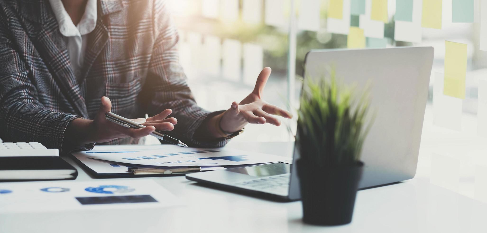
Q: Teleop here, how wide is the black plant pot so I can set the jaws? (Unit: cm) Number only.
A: 6.3
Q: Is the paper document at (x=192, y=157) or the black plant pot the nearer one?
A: black plant pot
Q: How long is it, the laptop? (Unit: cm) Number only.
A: 30.5
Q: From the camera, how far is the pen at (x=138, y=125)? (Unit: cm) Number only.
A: 101.8
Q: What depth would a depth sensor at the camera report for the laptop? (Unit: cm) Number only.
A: 84.4
